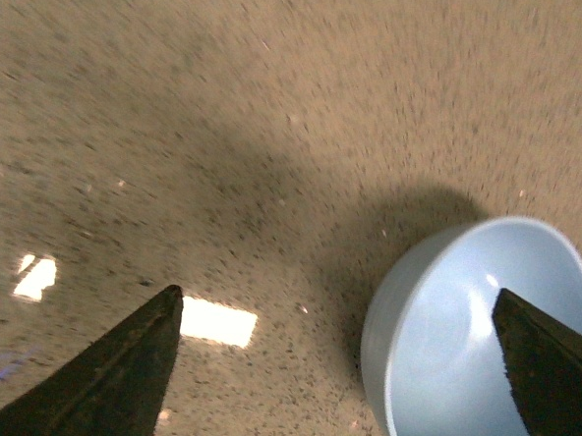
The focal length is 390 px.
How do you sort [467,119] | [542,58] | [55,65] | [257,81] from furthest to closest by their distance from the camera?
[542,58], [467,119], [257,81], [55,65]

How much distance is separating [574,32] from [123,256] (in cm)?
32.9

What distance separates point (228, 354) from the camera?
0.18 m

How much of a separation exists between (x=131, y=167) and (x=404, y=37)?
0.528 ft

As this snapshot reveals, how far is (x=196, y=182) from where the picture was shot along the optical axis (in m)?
0.17

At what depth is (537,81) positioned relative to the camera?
261mm

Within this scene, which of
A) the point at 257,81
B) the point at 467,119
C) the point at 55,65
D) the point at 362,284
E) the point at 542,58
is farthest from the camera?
the point at 542,58

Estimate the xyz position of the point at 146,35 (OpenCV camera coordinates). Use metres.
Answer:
(-0.061, -0.077, 0.167)

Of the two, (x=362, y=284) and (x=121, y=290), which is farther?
(x=362, y=284)

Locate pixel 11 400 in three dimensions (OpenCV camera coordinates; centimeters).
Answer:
(-10.7, 7.0, 14.9)

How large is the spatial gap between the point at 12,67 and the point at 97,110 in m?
0.03

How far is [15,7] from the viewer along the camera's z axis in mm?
150

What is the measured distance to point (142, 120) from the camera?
167 mm

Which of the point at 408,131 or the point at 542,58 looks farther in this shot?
the point at 542,58

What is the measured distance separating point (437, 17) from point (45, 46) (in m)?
0.20

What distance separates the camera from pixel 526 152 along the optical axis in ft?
0.84

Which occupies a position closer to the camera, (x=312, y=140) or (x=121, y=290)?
(x=121, y=290)

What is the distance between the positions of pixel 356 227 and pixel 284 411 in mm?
99

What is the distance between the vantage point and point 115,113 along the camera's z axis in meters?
0.16

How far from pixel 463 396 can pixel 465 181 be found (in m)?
0.13

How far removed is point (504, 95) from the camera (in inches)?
9.80

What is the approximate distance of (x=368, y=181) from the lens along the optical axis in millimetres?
209

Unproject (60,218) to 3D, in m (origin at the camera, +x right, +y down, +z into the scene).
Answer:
(-0.091, 0.000, 0.155)
